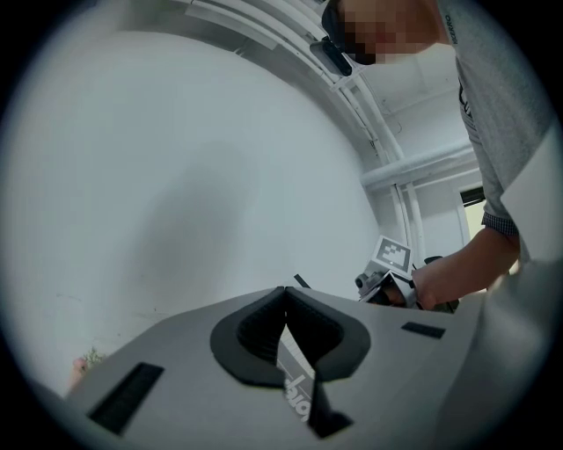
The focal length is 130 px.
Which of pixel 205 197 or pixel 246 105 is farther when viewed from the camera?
pixel 246 105

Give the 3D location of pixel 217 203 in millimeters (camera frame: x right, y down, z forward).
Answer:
(-193, -57, 372)

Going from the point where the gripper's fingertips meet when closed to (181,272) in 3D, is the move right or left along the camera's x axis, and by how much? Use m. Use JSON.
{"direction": "left", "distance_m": 0.260}

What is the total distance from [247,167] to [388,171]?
1475 mm

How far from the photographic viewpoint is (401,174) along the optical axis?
1108mm

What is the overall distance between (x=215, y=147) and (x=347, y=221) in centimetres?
90.8

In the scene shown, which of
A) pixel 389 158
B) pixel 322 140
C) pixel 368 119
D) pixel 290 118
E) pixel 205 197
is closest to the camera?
pixel 205 197

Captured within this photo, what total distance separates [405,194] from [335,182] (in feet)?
3.86

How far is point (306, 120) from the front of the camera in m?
0.86

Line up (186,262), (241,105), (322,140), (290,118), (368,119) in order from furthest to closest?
1. (368,119)
2. (322,140)
3. (290,118)
4. (241,105)
5. (186,262)

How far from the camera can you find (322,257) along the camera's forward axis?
647mm

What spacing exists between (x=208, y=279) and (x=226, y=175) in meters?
0.33

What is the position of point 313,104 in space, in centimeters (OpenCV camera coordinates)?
(31.7, -120.8, 107.0)

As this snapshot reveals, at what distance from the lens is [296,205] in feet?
1.95

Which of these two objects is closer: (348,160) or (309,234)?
(309,234)

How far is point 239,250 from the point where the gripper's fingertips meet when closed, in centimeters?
31.4

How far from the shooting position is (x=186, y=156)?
32.7 cm

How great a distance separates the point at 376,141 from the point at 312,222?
1.77 m

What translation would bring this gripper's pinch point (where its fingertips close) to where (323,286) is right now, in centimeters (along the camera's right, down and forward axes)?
(19.7, 26.8, 50.4)

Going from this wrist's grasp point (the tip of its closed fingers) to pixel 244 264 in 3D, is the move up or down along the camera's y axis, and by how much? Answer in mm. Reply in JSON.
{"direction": "down", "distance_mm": 76}

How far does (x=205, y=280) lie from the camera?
307mm

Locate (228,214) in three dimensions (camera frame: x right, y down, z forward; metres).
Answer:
(-0.166, -0.026, 0.389)

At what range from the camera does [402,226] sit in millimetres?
1194

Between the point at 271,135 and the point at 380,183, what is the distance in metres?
1.44

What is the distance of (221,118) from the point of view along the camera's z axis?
1.393ft

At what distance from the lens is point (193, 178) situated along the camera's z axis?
1.100 ft

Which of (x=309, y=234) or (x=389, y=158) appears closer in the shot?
(x=309, y=234)
